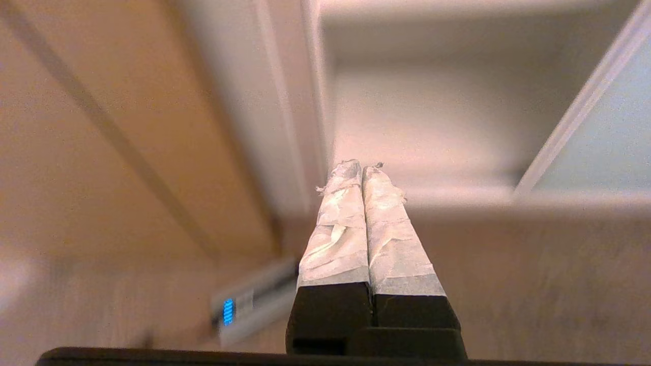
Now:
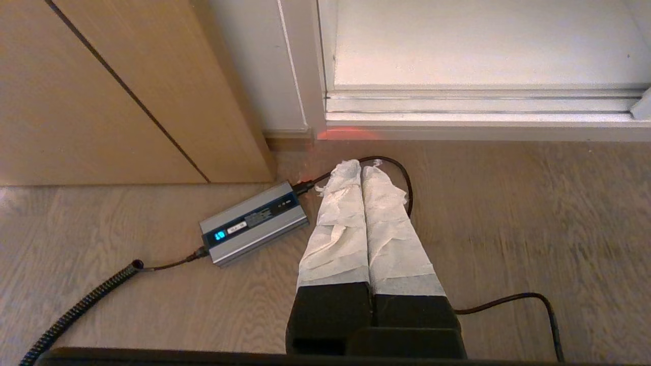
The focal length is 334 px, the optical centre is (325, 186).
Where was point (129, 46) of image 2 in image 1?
[167, 151]
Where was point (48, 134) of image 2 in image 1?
[81, 216]
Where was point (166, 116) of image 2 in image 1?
[188, 201]
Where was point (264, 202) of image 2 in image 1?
[270, 275]
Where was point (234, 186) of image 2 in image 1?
[242, 259]
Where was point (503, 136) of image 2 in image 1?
[487, 212]
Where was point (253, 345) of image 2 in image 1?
out of view
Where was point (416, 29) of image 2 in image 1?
[405, 118]
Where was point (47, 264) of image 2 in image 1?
[58, 338]
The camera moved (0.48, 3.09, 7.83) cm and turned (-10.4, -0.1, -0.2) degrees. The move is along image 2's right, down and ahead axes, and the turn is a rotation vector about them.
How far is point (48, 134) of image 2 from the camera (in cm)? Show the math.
In image 1: (81, 216)
Lens distortion: small
Without the rotation = (81, 216) rotated by (10.4, 0.1, 0.2) degrees = (82, 154)
Shift in x = 82 - 48 = 34 px
Pixels from centre = 82 - 325 = -243 px
Depth = (focal length · move right - pixels from centre · move ahead) / shift = (334 · 0.48 - (-243) · 7.83) / 34 = (160.32 - (-1902.69)) / 34 = 2063.01 / 34 = 60.7 cm
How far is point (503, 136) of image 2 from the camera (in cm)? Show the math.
In image 1: (487, 212)
Lens distortion: small
Without the rotation = (487, 212) rotated by (10.4, 0.1, 0.2) degrees = (488, 152)
Shift in y = 152 - 136 = 16 px
Pixels from centre = 152 - 186 = -34 px
Depth = (focal length · move down - pixels from centre · move ahead) / shift = (334 · 3.09 - (-34) · 7.83) / 16 = (1032.06 - (-266.22)) / 16 = 1298.28 / 16 = 81.1 cm
